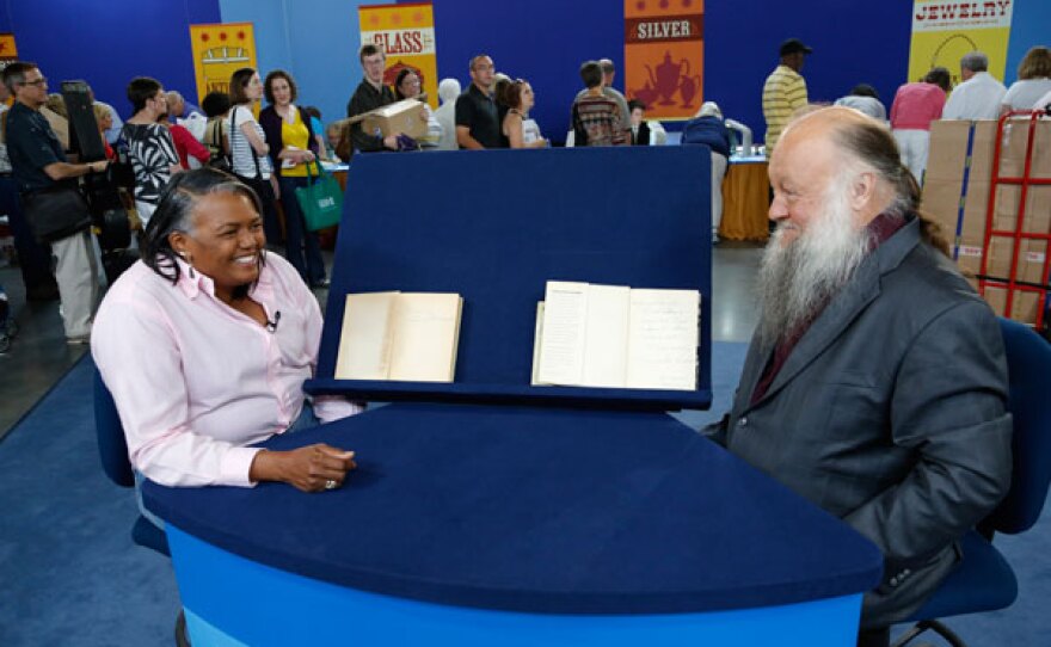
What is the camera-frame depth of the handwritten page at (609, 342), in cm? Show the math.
Edges: (609, 285), (603, 387)
Real size across the line of sight ≈ 23.7 cm
Size in pixels = sqrt((609 - 603)^2 + (387 - 285)^2) = 102 px
Focal length ≈ 830 px
Depth = focal length * real size / size in pixels = 830 * 23.7 / 102 = 192.9 cm
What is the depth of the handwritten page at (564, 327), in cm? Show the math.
Edges: (564, 281), (557, 385)
Real size across the line of sight ≈ 24.2 cm
Size in pixels = sqrt((564 - 557)^2 + (385 - 281)^2) = 104 px
Depth = focal length * real size / size in pixels = 830 * 24.2 / 104 = 193.1 cm
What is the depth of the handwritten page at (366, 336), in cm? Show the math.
Edges: (370, 292), (360, 380)
Real size across the line of sight ≈ 21.7 cm
Size in pixels = sqrt((370 - 360)^2 + (380 - 292)^2) = 89 px
Depth = focal length * real size / size in pixels = 830 * 21.7 / 89 = 202.4 cm
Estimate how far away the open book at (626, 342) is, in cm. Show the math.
Edges: (534, 333), (699, 339)
Real size across the line of sight ≈ 38.0 cm
Size in pixels = sqrt((699 - 534)^2 + (339 - 333)^2) = 165 px
Depth = focal length * real size / size in pixels = 830 * 38.0 / 165 = 191.2 cm
